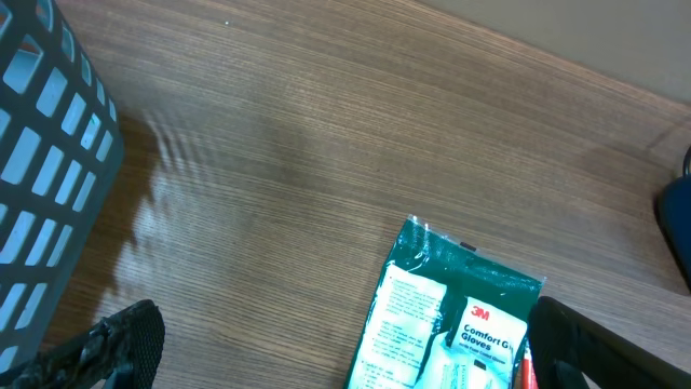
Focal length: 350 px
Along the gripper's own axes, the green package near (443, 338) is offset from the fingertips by 0.08 m to the right, 0.15 m down and 0.13 m forward.
